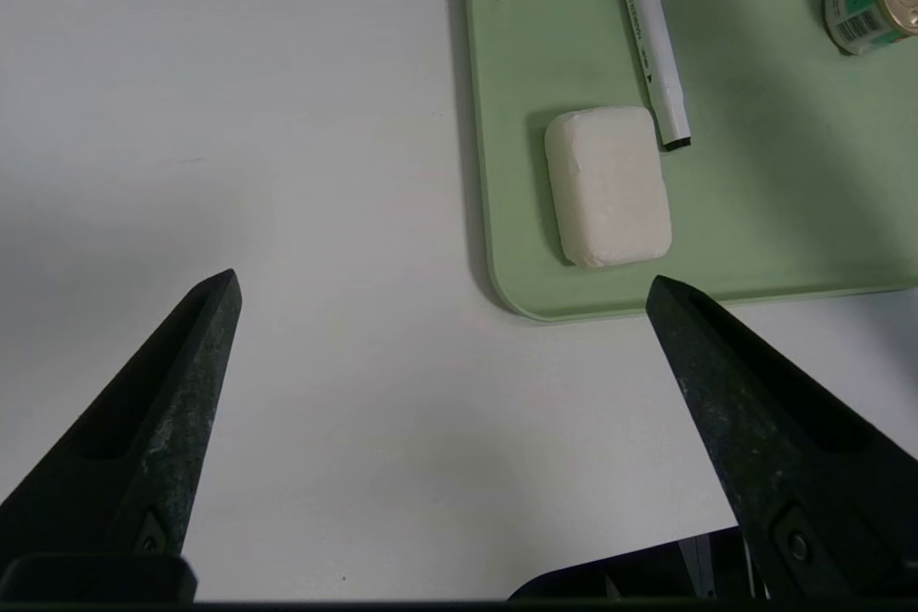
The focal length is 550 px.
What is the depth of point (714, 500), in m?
0.34
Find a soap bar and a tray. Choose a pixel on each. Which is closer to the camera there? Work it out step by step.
Soap bar: at (610, 201), depth ≈ 29.2 cm
Tray: at (803, 181), depth ≈ 36.6 cm
Comparison: 29.2 < 36.6
Closer: soap bar
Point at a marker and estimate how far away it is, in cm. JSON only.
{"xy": [656, 39], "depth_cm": 32.1}
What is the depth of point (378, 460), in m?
0.28
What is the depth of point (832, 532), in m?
0.07
